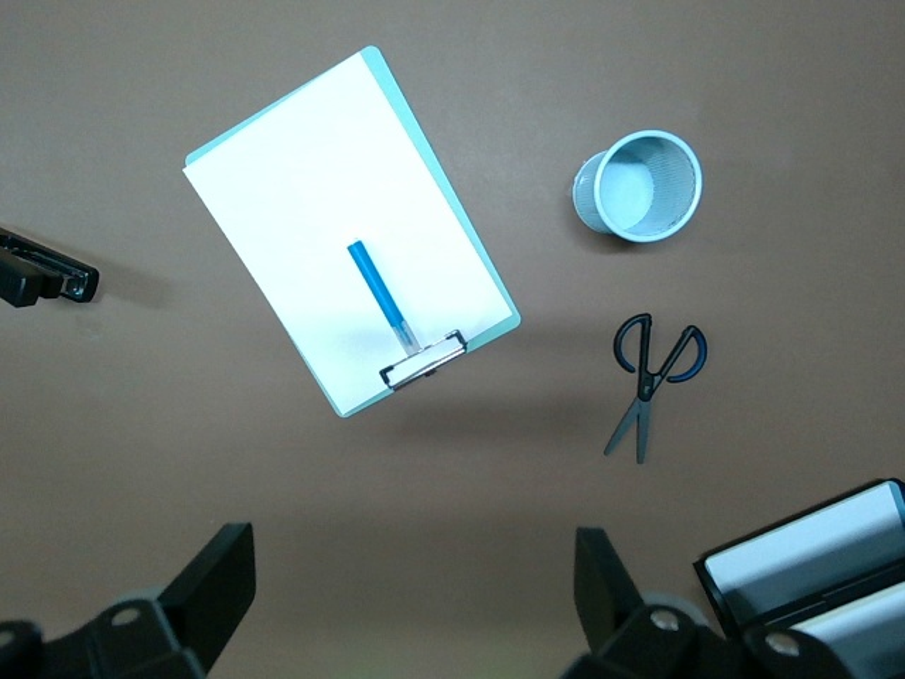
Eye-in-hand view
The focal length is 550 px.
Q1. Distance, please: fingertips to the blue marker at x=378, y=289. [metres]
A1. approximately 0.413 m

